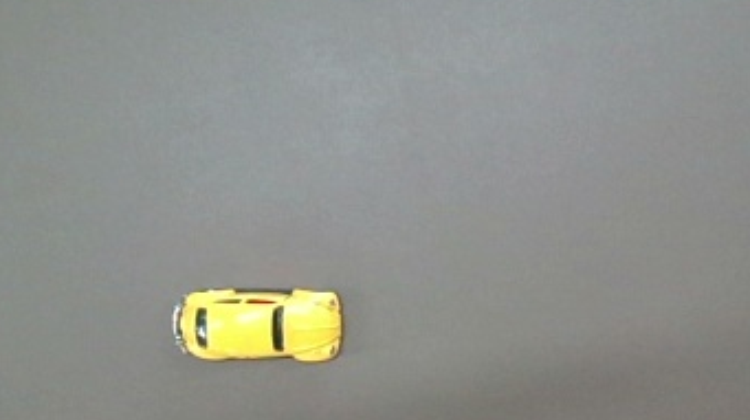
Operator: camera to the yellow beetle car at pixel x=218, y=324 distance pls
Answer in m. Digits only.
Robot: 0.550
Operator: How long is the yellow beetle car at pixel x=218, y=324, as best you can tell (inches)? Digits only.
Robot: 4.3
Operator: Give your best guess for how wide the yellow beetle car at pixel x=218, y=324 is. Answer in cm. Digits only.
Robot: 4.4
